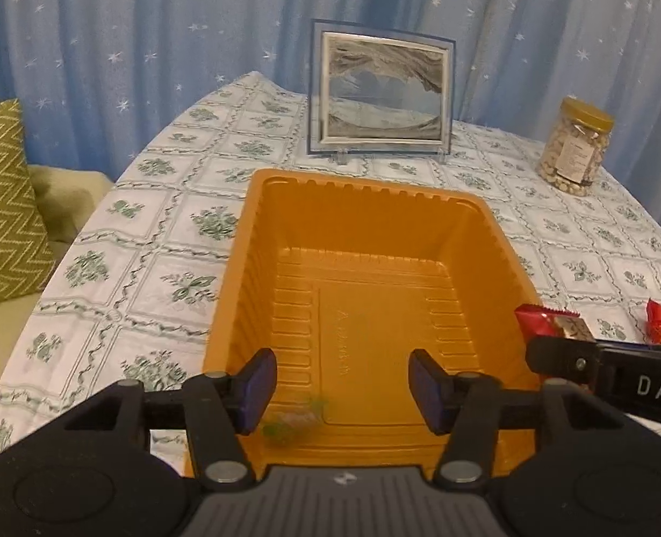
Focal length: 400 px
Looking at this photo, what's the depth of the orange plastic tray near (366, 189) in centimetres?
33.7
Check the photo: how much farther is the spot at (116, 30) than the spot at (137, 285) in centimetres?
32.1
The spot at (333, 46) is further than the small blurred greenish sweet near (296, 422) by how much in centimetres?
19.9
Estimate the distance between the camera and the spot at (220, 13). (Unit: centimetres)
63.0
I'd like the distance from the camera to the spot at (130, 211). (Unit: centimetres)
36.1
